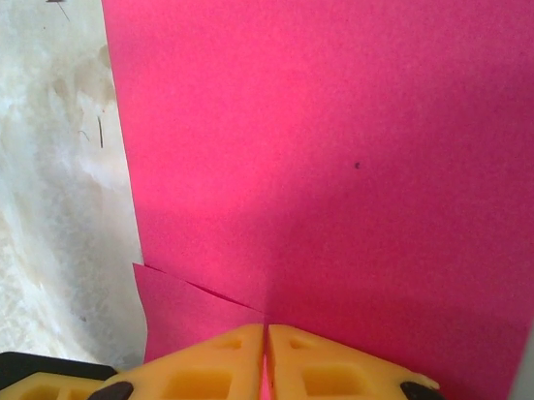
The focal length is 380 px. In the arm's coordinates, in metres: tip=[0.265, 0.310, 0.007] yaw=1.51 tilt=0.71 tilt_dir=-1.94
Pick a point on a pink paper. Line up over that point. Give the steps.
Pink paper: pixel (349, 131)
Where the gripper would land: (269, 341)
Offset right in the picture ≈ 0.020 m
Offset up in the picture ≈ 0.052 m
Picture right, in the arm's axes = (cos(yaw), sin(yaw)) = (cos(1.51), sin(1.51)) = (0.061, 0.998)
Picture up, in the arm's axes = (-sin(yaw), cos(yaw)) = (-0.998, 0.061)
Move = offset right × picture right + offset up × picture up = 0.020 × (0.061, 0.998) + 0.052 × (-0.998, 0.061) = (-0.051, 0.023) m
New position = tip + move = (0.265, 0.310) + (-0.051, 0.023) = (0.214, 0.333) m
Length of the move = √((-0.051)² + 0.023²) = 0.056 m
Lined up to begin with (within 0.02 m)? 0.056 ≥ 0.02, so no
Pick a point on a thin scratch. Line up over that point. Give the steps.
Thin scratch: pixel (58, 4)
Where the gripper would land: (269, 341)
Offset right in the picture ≈ -0.081 m
Offset up in the picture ≈ 0.087 m
Picture right, in the arm's axes = (cos(yaw), sin(yaw)) = (cos(1.51), sin(1.51)) = (0.061, 0.998)
Picture up, in the arm's axes = (-sin(yaw), cos(yaw)) = (-0.998, 0.061)
Move = offset right × picture right + offset up × picture up = -0.081 × (0.061, 0.998) + 0.087 × (-0.998, 0.061) = (-0.092, -0.076) m
New position = tip + move = (0.265, 0.310) + (-0.092, -0.076) = (0.173, 0.234) m
Length of the move = √((-0.092)² + (-0.076)²) = 0.119 m
Lined up to begin with (within 0.02 m)? 0.119 ≥ 0.02, so no
